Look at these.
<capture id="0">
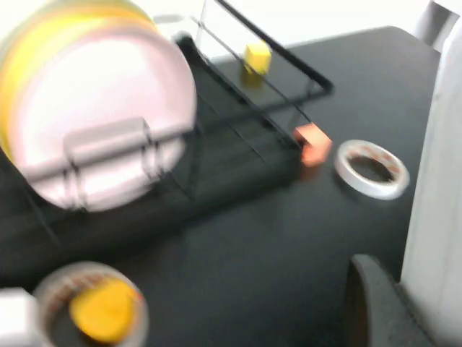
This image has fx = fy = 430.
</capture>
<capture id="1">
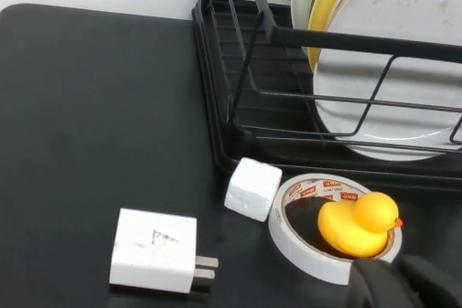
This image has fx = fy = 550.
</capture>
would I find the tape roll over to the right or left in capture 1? Right
